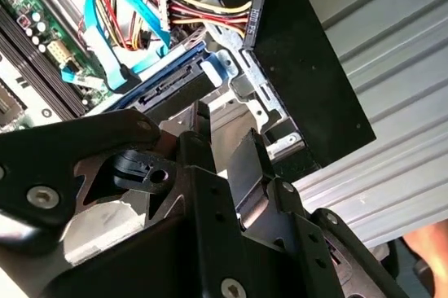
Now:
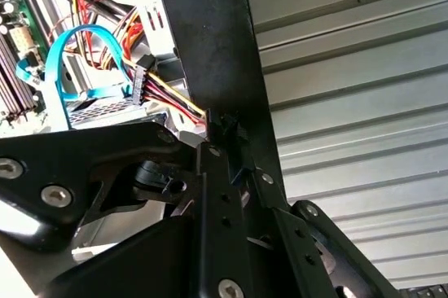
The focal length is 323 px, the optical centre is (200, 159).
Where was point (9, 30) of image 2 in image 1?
[46, 46]
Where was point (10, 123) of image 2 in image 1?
hidden
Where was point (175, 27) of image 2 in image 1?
out of view
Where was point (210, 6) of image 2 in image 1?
out of view
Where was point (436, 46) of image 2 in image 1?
out of view
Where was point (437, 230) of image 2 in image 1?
out of view
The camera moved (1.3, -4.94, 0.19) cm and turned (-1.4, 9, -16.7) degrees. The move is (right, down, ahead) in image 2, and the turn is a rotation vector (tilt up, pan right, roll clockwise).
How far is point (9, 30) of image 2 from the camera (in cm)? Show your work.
Match in image 1: (46, 46)
Lens distortion: small
With the camera's turn undone = (46, 46) rotated by (1.4, -9, 16.7) degrees = (23, -24)
Disparity in y = -24 - 30 = -54 px
Pixels from centre = -24 - 159 = -183 px
Depth = (focal length × move down - pixels from centre × move ahead) / disparity = (323 × (-4.94) - (-183) × 0.19) / (-54) = (-1595.62 - (-34.77)) / (-54) = -1560.85 / (-54) = 28.9 cm
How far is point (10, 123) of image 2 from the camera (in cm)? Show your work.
Match in image 1: hidden, so can't triangulate
Depth by eye ≈ 34.3 cm
